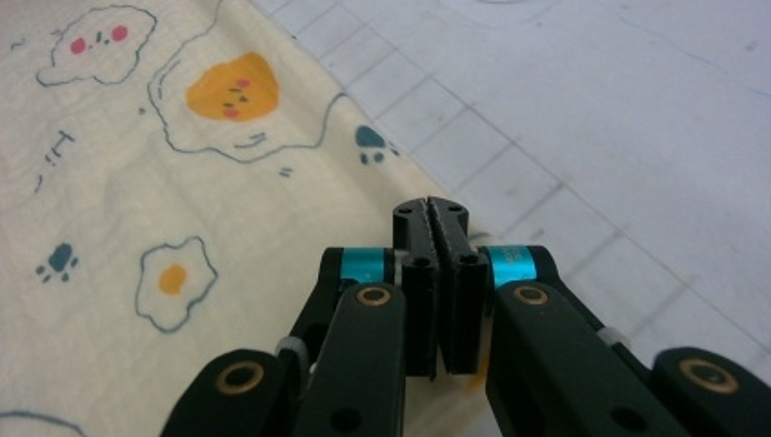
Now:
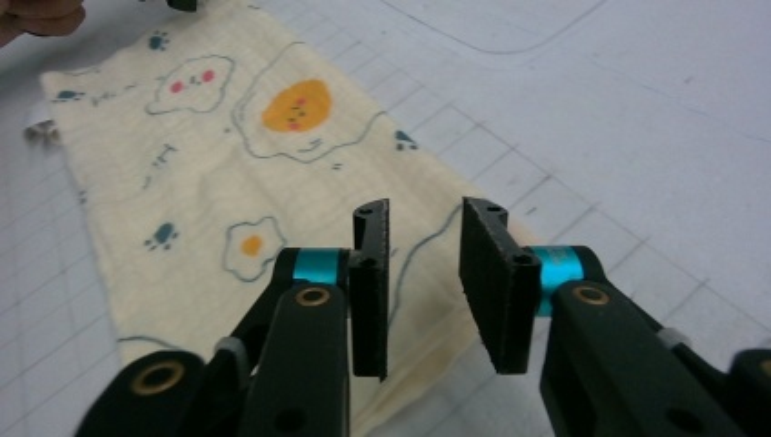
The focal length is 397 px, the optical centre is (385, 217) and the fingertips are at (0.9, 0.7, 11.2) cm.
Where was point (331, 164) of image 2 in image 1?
[278, 168]
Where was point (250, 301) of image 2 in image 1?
[169, 361]
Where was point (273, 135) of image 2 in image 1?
[202, 122]
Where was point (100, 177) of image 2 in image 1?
out of view
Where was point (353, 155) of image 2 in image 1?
[307, 158]
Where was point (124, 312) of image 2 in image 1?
[7, 373]
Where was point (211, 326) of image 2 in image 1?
[121, 396]
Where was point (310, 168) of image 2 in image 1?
[249, 171]
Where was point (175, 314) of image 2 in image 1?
[74, 376]
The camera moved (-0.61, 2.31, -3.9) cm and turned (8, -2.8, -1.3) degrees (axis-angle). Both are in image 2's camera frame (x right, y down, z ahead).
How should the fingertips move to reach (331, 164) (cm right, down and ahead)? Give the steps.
Same point in image 1: (278, 168)
Lens distortion: small
Corrected for the turn = (278, 168) rotated by (-8, 2.8, 1.3) degrees = (300, 222)
Disparity in y = 222 - 164 = 58 px
Pixels from centre = 222 - 217 = 5 px
Depth = (focal length · move down - pixels from centre · move ahead) / disparity = (397 · 2.31 - 5 · (-3.9)) / 58 = (917.07 - (-19.5)) / 58 = 936.57 / 58 = 16.1 cm
Right of the camera = (x - centre x) · depth / focal length = (331 - 385) · 16.1 / 397 = -2.2 cm
Down from the camera = (y - centre y) · depth / focal length = (164 - 217) · 16.1 / 397 = -2.1 cm
Offset = (right, down, depth) - fingertips = (-2.2, -2.1, 16.1) - (0.9, 0.7, 11.2) = (-3.1, -2.8, 4.9) cm
Would the fingertips close on that exact spot? no
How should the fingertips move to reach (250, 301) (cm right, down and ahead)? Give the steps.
Same point in image 1: (169, 361)
Lens distortion: small
Corrected for the turn = (169, 361) rotated by (-8, 2.8, 1.3) degrees = (177, 418)
Disparity in y = 418 - 301 = 117 px
Pixels from centre = 418 - 217 = 201 px
Depth = (focal length · move down - pixels from centre · move ahead) / disparity = (397 · 2.31 - 201 · (-3.9)) / 117 = (917.07 - (-783.9)) / 117 = 1700.97 / 117 = 14.5 cm
Right of the camera = (x - centre x) · depth / focal length = (250 - 385) · 14.5 / 397 = -4.9 cm
Down from the camera = (y - centre y) · depth / focal length = (301 - 217) · 14.5 / 397 = 3.1 cm
Offset = (right, down, depth) - fingertips = (-4.9, 3.1, 14.5) - (0.9, 0.7, 11.2) = (-5.8, 2.4, 3.3) cm
Would the fingertips close on that exact spot? no
